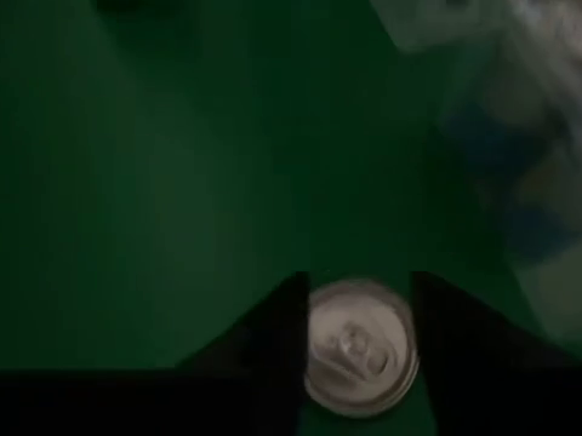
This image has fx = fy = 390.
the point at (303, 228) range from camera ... 12 inches
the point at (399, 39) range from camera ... 15 inches
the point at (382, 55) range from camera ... 15 inches
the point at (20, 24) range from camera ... 15 inches
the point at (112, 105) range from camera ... 14 inches
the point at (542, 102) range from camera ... 9 inches
